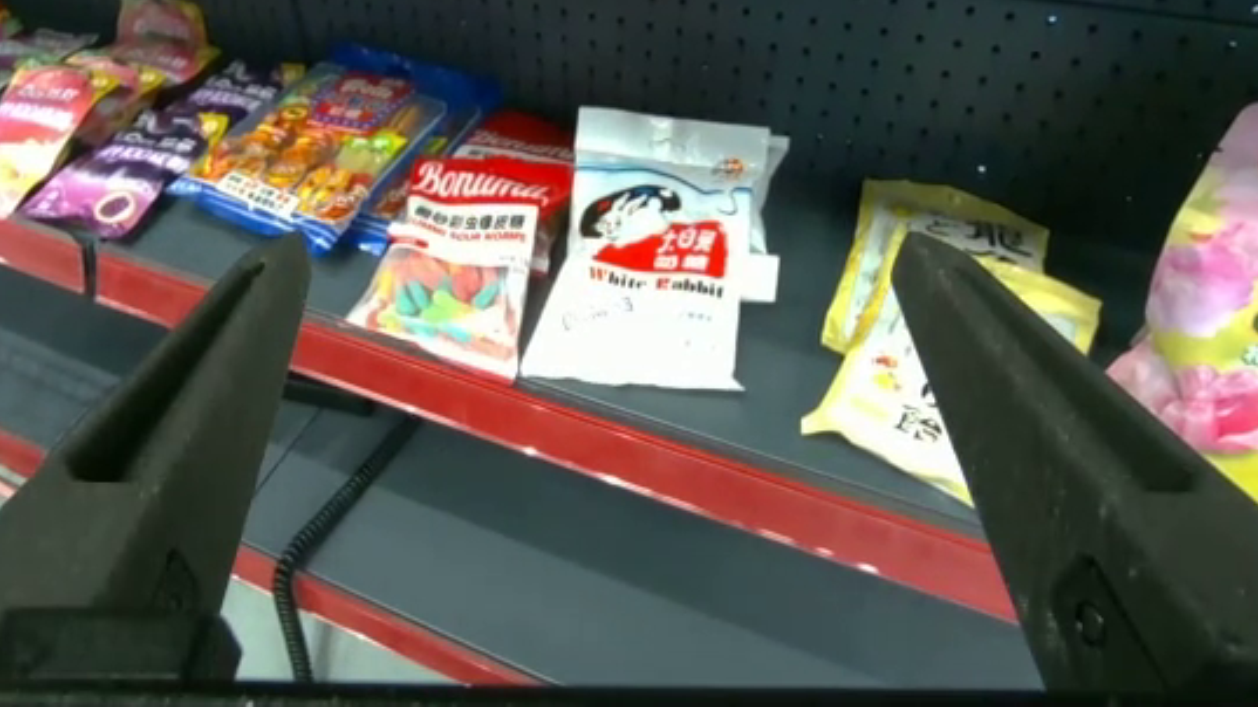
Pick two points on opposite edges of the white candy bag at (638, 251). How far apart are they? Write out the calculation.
True size ≈ 11.6 cm
Endpoints: (571, 243), (743, 264)
Apparent size = sqrt((743 - 571)^2 + (264 - 243)^2) = 173 px
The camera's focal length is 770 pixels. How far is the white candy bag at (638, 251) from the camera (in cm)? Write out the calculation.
Distance = focal length * true size / apparent size = 770 * 11.6 / 173 = 51.6 cm
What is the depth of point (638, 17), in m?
0.61
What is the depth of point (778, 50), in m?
0.59
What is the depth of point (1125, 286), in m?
0.56
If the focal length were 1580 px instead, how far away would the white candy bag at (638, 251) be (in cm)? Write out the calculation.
Distance = focal length * true size / apparent size = 1580 * 11.6 / 173 = 105.9 cm
